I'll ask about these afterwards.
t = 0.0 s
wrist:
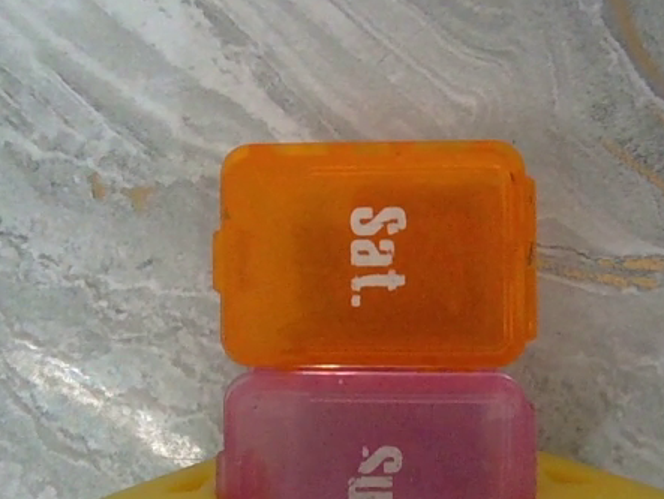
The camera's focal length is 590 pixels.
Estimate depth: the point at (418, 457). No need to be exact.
about 7 cm

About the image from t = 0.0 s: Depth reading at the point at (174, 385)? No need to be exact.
about 10 cm

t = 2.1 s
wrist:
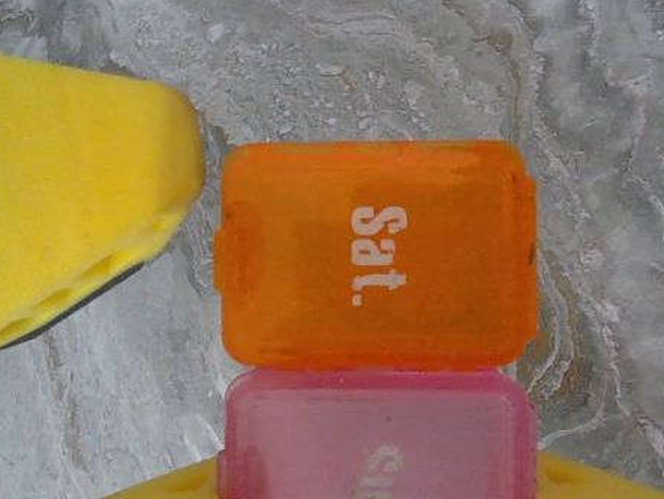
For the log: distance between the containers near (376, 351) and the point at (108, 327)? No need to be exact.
about 22 cm

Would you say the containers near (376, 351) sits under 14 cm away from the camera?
yes

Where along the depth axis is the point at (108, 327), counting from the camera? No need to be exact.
about 27 cm

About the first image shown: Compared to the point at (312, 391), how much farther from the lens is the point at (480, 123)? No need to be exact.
about 2 cm

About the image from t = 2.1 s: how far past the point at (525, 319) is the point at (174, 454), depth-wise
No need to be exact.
about 15 cm

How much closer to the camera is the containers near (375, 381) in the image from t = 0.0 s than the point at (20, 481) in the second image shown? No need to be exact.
20 cm

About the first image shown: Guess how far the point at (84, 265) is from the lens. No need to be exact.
about 10 cm

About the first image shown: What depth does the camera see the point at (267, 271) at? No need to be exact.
about 7 cm

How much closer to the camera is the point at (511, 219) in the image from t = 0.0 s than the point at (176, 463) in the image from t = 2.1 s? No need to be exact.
15 cm

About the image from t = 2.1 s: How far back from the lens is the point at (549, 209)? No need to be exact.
about 17 cm

